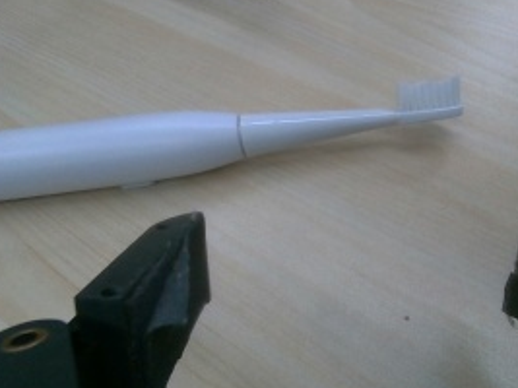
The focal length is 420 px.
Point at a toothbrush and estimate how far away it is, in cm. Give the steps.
Location: (134, 150)
Edge pixels: (181, 113), (188, 173)
Size in pixels = sqrt((188 - 181)^2 + (173 - 113)^2) = 60 px
Actual size ≈ 2.2 cm
Distance from the camera = focal length * actual size / size in pixels = 420 * 2.2 / 60 = 15.4 cm
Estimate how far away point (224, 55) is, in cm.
19.6
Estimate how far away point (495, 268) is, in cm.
13.9
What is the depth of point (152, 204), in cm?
15.8
